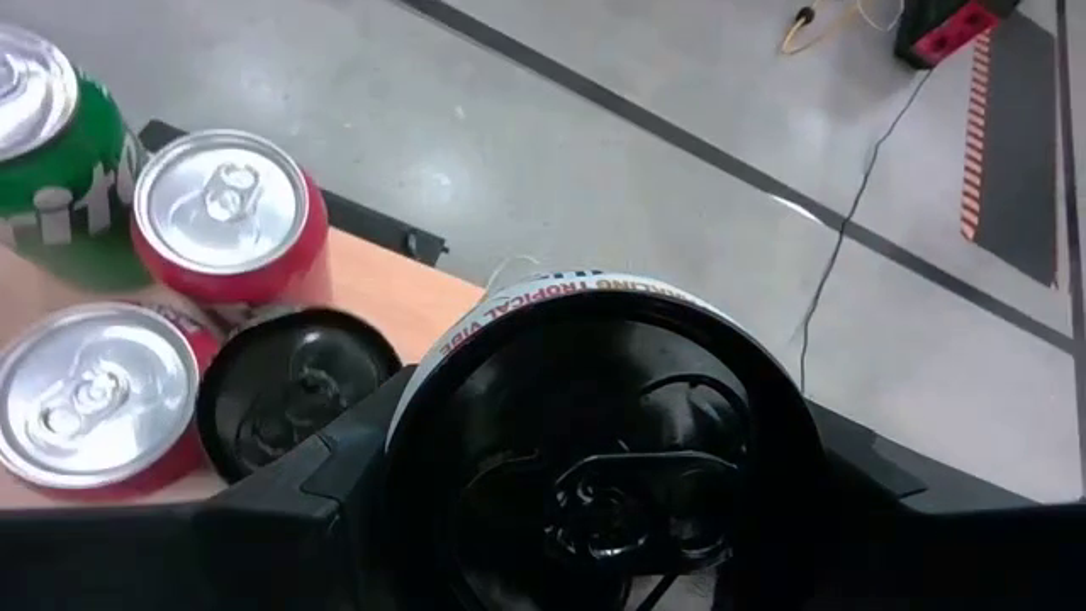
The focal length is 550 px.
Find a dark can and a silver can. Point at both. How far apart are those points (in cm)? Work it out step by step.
Dark can: at (307, 358), depth ≈ 15.5 cm
Silver can: at (99, 372), depth ≈ 16.7 cm
Gap in the image plane ≈ 7.0 cm
Depth gap = 16.7 - 15.5 = 1.2 cm
Straight-line distance = sqrt(gap in the image plane^2 + depth gap^2) = sqrt(7.0^2 + 1.2^2) = 7.1 cm
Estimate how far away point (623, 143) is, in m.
1.688
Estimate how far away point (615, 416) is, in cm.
7.0
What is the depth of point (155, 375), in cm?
17.0
